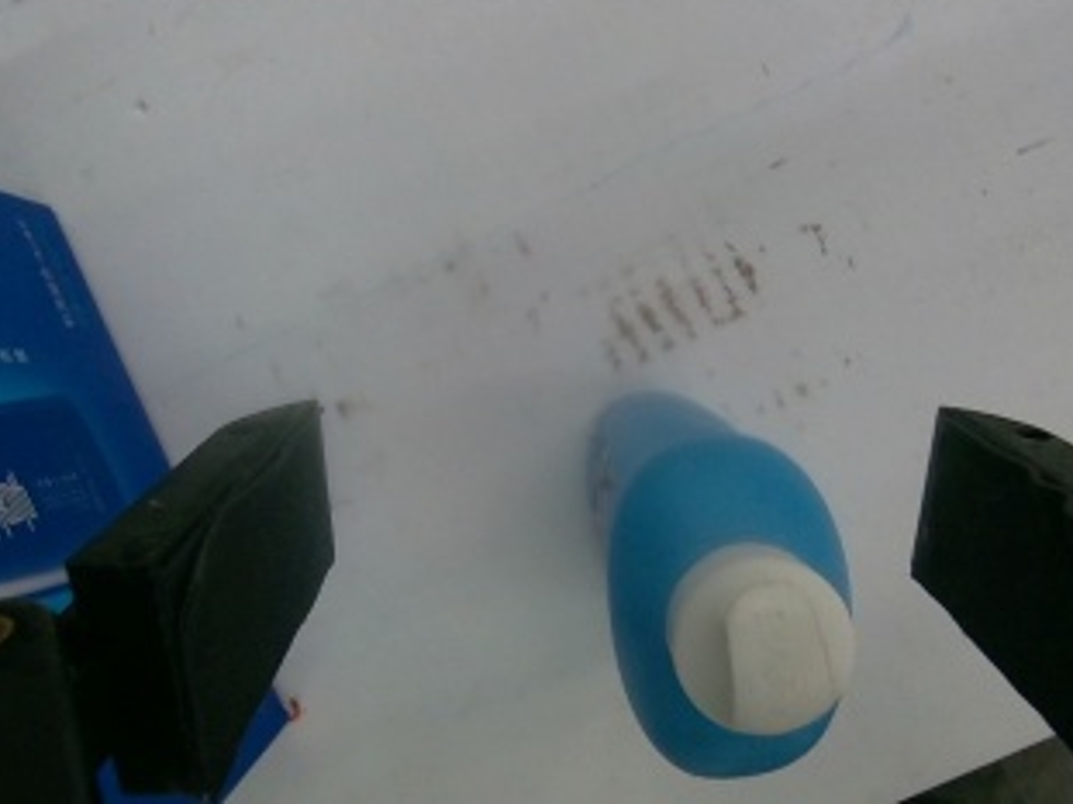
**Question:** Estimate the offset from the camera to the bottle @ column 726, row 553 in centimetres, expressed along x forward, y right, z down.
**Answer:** (14.0, 3.4, 3.0)

